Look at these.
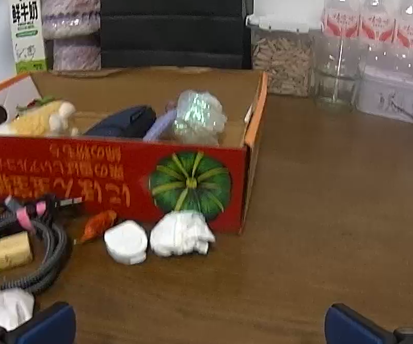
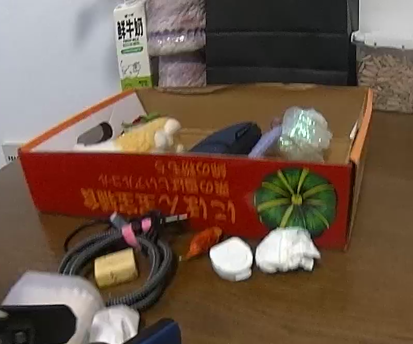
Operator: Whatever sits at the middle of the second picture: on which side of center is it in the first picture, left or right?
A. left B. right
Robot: A
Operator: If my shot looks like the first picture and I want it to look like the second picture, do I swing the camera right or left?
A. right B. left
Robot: B
